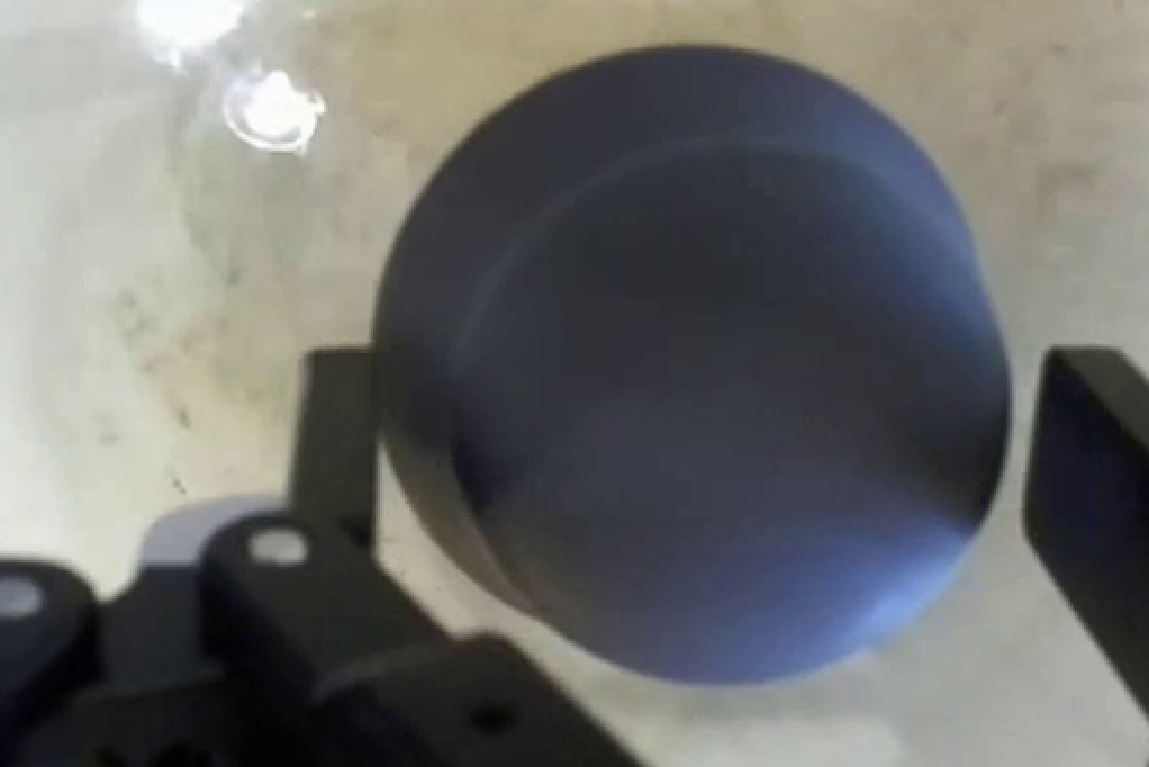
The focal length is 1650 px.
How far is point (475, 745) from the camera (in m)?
0.093
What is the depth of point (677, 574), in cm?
16.3
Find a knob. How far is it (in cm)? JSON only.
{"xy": [698, 374], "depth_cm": 16.0}
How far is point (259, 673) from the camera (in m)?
0.110
